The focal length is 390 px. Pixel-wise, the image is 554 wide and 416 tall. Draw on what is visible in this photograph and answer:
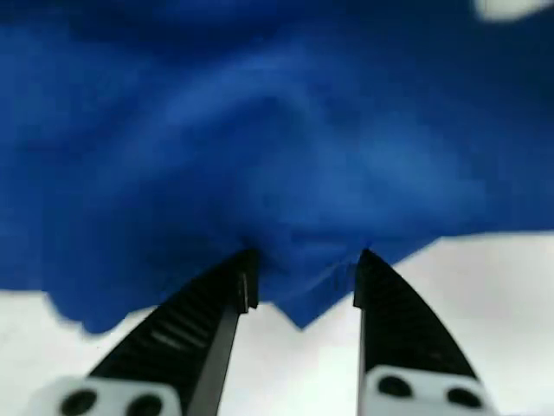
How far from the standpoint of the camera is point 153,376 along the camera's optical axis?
8.1 centimetres

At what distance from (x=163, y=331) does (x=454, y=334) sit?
143mm

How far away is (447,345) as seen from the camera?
0.088m

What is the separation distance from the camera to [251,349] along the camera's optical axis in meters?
0.175

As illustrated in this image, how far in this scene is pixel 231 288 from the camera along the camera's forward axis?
112mm

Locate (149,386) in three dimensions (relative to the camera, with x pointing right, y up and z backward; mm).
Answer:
(-24, -34, -75)

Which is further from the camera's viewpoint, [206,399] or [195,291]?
[195,291]

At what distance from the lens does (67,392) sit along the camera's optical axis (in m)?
0.073

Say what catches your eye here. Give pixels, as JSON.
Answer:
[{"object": "blue shirt", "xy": [277, 131]}]

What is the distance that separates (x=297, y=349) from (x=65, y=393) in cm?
12.0

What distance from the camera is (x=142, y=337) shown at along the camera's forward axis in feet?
0.300

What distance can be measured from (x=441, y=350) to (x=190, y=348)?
56 millimetres

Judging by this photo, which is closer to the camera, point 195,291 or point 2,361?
point 195,291

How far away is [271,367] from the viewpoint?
7.19 inches

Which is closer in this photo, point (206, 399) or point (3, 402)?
point (206, 399)

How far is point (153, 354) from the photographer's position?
0.087m

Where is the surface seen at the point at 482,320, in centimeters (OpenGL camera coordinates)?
(9.3, -5.1, -17.8)

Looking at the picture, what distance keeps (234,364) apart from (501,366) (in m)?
0.134
